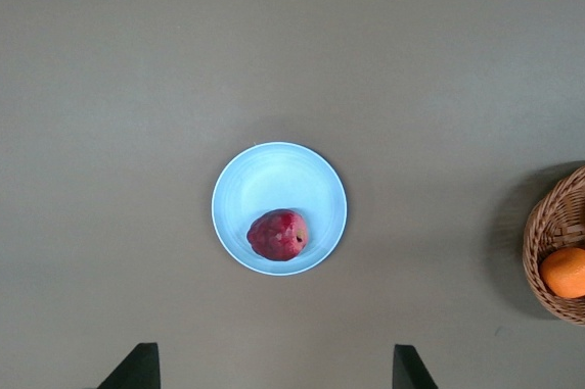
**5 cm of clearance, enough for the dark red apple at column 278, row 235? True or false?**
false

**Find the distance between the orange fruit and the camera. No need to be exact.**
I'd say 54 cm.

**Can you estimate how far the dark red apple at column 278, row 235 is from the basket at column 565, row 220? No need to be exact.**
About 42 cm.

